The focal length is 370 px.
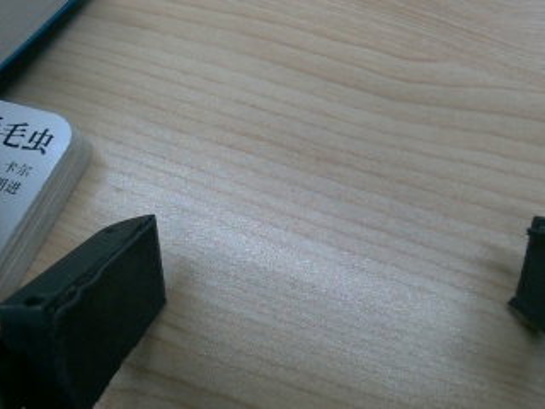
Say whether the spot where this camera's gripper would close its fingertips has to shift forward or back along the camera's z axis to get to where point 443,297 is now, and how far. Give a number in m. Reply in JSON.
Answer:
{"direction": "back", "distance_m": 0.018}

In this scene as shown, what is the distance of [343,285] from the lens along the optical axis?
9.7 centimetres

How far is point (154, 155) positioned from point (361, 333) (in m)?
0.080

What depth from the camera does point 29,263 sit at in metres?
0.106

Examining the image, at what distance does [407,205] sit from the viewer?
0.342 ft

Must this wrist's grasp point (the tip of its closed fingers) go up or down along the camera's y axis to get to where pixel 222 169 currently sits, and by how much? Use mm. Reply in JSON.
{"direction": "up", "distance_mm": 19}

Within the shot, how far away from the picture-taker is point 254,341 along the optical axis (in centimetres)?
9.4

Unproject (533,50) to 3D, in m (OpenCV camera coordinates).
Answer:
(0.092, -0.055, 0.122)

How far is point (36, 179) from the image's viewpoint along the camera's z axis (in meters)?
0.104

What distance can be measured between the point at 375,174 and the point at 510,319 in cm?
5.3

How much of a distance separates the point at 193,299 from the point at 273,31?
3.83 inches

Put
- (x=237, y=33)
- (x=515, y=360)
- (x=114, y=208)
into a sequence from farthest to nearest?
(x=237, y=33), (x=114, y=208), (x=515, y=360)

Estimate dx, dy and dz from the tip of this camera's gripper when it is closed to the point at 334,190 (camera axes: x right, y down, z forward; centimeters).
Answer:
(-0.1, -1.3, -0.3)

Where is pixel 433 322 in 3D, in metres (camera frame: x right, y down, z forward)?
(0.041, 0.030, 0.091)

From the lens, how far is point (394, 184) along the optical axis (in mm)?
107

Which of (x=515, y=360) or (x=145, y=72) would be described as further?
(x=145, y=72)

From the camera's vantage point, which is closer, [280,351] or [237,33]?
[280,351]

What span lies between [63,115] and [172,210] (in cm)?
5.3

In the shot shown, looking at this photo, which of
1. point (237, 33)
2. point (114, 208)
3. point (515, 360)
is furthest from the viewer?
point (237, 33)

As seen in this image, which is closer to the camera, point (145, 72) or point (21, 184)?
point (21, 184)

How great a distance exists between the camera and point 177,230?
0.107 m

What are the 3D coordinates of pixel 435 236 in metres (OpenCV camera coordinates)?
(0.046, 0.009, 0.100)

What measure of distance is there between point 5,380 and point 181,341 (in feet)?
0.141

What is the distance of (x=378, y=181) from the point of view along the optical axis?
0.108 meters

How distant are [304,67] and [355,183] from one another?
0.155 feet

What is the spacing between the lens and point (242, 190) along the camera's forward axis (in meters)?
0.111

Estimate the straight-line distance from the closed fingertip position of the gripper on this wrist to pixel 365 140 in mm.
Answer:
30
